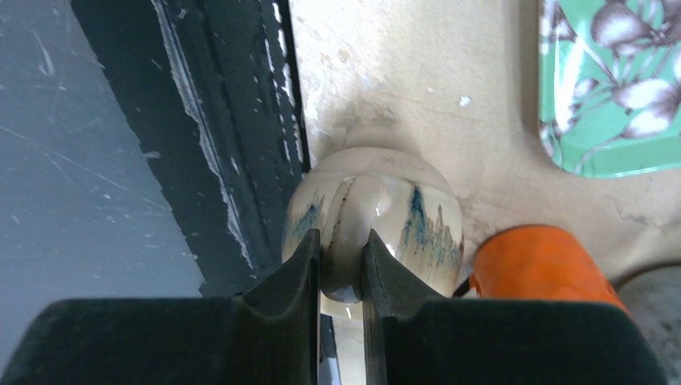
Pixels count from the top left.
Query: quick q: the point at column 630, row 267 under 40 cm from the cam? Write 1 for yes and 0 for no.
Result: 1
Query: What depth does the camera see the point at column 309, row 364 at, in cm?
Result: Around 7 cm.
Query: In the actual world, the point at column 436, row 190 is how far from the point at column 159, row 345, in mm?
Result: My estimate is 148 mm.
